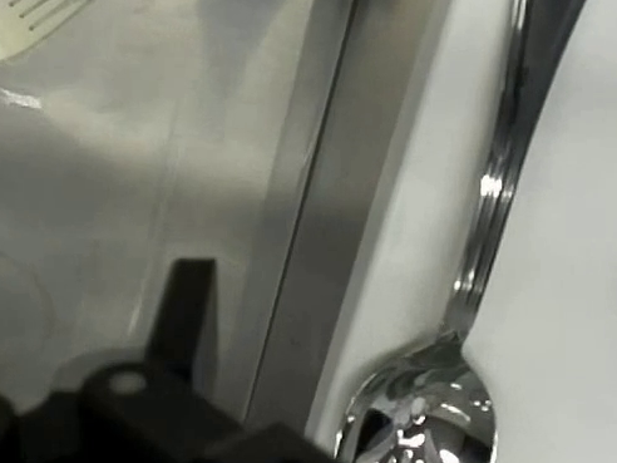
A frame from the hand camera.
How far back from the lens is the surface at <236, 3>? 15.4in.
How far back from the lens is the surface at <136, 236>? 17.4in.
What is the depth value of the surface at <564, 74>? 9.3in.
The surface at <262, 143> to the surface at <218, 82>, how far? 1.4in.
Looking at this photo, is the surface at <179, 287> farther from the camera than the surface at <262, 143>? No.
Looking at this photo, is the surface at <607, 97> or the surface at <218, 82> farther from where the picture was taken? The surface at <218, 82>.
